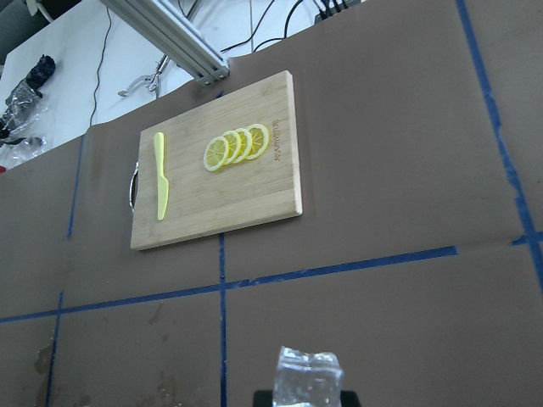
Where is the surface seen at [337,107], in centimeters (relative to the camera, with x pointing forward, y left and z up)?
(56.8, -9.4, 13.8)

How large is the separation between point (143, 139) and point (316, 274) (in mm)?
449

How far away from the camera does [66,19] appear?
1411 mm

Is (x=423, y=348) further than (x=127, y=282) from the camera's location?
No

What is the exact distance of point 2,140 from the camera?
127.7cm

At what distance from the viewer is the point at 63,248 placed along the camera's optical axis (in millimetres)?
820

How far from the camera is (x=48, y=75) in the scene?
1.322 m

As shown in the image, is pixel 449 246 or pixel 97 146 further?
pixel 97 146

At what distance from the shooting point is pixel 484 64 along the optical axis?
0.476m

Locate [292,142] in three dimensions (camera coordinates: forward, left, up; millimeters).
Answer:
(573, -29, 88)

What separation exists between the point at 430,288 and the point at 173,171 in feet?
1.491

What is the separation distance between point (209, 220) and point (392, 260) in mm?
283

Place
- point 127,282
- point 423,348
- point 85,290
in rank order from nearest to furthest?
point 423,348 → point 127,282 → point 85,290

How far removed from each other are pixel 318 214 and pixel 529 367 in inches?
11.04

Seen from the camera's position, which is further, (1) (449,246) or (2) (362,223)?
(2) (362,223)

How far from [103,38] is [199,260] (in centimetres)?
94.9

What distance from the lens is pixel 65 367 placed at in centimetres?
70.7

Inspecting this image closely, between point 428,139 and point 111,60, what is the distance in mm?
1008

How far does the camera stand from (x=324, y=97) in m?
0.585

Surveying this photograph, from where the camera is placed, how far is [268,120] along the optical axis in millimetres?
606

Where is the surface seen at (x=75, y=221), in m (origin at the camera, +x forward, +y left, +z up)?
(0.826, 0.416, -0.041)

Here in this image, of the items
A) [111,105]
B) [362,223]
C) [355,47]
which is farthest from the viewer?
[111,105]

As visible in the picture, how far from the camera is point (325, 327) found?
48.3cm
